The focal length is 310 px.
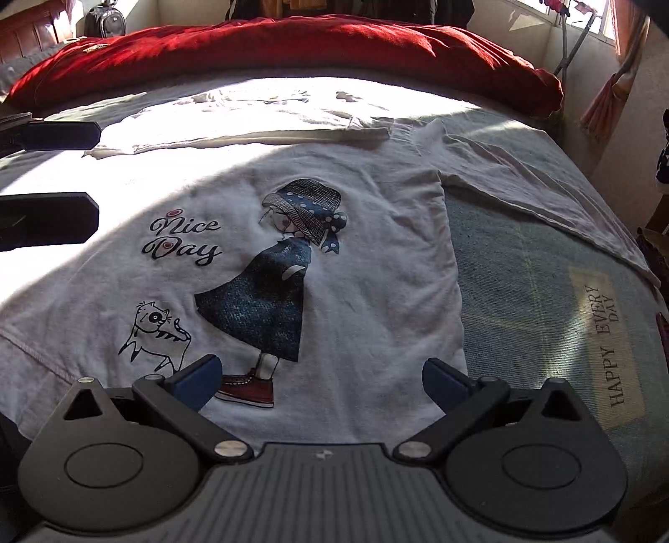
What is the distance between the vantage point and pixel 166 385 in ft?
0.294

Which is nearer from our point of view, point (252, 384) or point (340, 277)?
point (252, 384)

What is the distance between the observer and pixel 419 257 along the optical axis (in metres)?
0.222

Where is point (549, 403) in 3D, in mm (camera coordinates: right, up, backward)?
(66, -34, -69)

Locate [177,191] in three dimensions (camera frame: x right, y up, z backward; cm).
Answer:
(-13.5, 8.7, -25.3)

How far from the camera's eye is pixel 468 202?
27.6 centimetres

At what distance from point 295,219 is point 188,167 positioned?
5.58 inches

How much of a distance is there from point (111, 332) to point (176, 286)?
55 millimetres

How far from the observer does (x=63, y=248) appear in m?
0.208

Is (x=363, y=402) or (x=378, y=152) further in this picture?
(x=378, y=152)

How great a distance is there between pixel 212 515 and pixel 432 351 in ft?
0.530

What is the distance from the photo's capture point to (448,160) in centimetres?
32.2

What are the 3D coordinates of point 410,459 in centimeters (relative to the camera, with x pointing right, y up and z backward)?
(1.7, -3.5, -5.4)

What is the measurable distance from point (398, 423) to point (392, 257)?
4.57 inches

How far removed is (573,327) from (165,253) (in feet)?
1.074

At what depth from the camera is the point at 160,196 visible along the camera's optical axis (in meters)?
0.249

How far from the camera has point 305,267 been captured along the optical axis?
0.203 m

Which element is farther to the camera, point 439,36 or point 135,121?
point 439,36

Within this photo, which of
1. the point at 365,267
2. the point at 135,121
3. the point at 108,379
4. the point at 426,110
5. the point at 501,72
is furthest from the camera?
the point at 501,72

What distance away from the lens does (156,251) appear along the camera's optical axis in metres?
0.208

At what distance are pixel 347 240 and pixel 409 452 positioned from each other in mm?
182

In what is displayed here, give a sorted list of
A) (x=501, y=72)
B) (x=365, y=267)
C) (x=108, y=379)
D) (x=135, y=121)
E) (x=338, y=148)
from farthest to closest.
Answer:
(x=501, y=72)
(x=135, y=121)
(x=338, y=148)
(x=365, y=267)
(x=108, y=379)

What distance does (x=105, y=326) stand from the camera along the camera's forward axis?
0.167 m
